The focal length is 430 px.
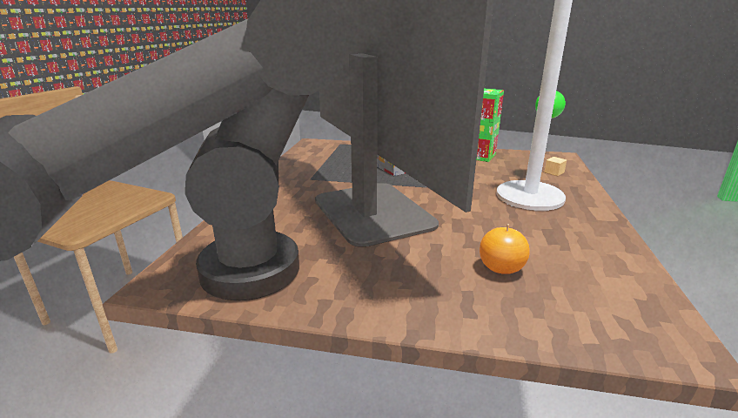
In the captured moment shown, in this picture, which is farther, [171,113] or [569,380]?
[569,380]

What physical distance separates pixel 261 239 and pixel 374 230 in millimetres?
214

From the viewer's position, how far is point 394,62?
0.613 meters

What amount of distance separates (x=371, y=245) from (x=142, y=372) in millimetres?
1206

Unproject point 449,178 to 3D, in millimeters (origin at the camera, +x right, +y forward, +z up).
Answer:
(102, 539, 38)

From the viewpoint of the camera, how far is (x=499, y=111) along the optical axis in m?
1.040

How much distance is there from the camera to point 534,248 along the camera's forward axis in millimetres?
682

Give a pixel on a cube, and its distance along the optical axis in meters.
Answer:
[555,166], 0.964 meters

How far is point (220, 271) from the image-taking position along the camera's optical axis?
1.851 ft

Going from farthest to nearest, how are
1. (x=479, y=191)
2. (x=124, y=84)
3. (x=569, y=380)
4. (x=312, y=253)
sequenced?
(x=479, y=191) → (x=312, y=253) → (x=569, y=380) → (x=124, y=84)

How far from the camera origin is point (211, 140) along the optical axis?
1.728ft

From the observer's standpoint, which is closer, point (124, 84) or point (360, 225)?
point (124, 84)

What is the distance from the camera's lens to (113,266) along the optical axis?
2.055 meters

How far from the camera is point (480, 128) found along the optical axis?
103.4 centimetres

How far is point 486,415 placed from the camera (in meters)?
1.301

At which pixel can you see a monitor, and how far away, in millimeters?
(406, 110), 606 millimeters

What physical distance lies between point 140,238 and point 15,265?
0.548 meters

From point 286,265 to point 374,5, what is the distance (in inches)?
15.83

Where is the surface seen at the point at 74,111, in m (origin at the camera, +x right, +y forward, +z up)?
(-0.276, 0.400, 0.091)
